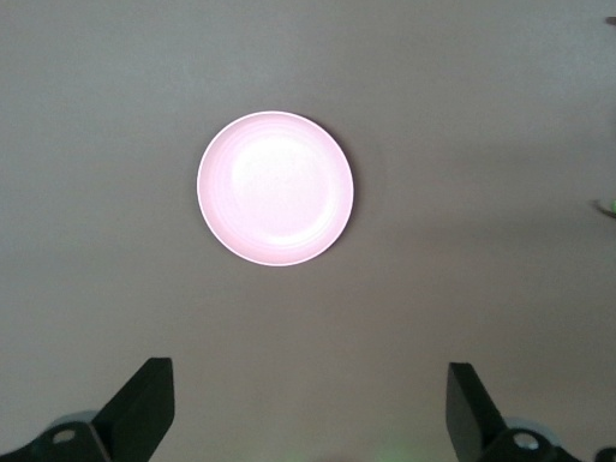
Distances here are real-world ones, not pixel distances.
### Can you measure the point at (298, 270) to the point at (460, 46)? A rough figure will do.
around 35cm

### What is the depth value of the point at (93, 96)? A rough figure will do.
around 61cm

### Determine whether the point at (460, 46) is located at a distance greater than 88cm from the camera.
nope

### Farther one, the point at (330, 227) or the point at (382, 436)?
the point at (382, 436)

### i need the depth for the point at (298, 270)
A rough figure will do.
around 64cm

